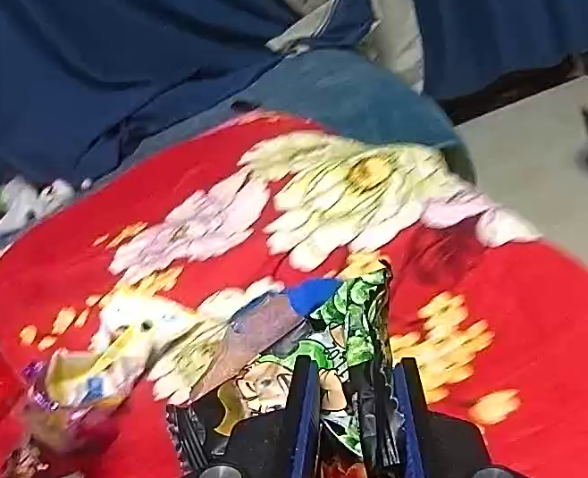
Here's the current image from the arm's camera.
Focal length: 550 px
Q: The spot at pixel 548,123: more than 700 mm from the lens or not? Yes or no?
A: yes
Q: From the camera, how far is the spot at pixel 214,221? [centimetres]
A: About 49.6 cm.
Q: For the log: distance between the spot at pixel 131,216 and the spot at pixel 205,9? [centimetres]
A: I'd say 126.2 cm.
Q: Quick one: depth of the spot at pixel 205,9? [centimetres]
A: Looks like 164.4 cm.
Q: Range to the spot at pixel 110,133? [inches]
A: 60.5 in.
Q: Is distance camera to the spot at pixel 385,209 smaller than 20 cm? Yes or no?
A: no
